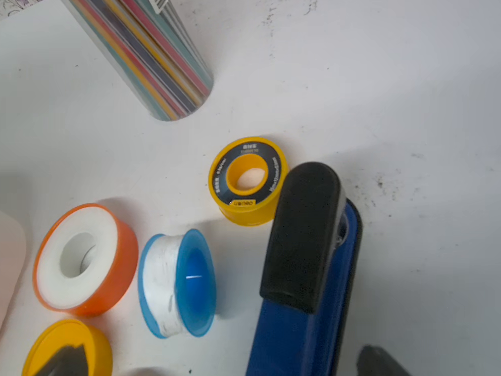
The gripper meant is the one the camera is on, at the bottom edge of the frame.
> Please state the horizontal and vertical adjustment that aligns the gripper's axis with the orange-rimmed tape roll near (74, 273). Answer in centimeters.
left by 10.3, down by 8.4
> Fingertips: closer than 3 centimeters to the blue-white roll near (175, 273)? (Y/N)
N
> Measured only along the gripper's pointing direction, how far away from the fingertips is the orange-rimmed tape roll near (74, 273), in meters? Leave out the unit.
0.127
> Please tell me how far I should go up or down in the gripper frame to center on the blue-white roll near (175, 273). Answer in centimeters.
down by 3.2
